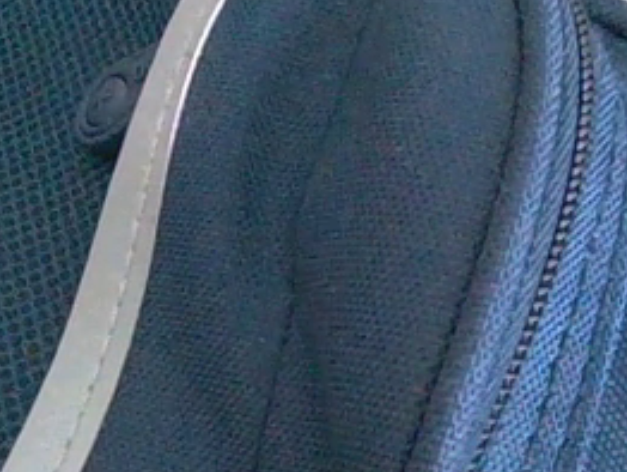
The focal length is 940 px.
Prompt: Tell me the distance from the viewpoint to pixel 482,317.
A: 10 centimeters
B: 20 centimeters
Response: A: 10 centimeters

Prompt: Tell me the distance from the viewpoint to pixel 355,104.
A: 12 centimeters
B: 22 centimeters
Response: A: 12 centimeters

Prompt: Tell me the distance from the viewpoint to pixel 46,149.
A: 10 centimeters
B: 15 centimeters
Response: B: 15 centimeters

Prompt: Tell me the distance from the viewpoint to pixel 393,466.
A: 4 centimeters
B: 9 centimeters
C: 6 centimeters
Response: B: 9 centimeters

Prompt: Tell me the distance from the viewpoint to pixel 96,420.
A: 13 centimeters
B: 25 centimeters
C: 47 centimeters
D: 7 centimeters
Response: A: 13 centimeters

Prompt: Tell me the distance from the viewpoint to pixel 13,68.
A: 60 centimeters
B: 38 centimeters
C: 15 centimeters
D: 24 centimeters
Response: C: 15 centimeters

